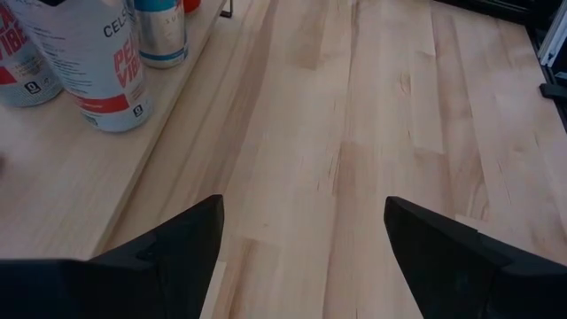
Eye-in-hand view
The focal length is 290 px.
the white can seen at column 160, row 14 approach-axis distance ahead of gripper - 6.9 inches
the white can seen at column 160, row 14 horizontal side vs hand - Left
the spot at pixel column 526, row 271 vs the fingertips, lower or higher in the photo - Lower
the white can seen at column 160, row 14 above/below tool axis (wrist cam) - 3.6 inches up
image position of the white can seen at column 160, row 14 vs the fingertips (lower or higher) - Higher
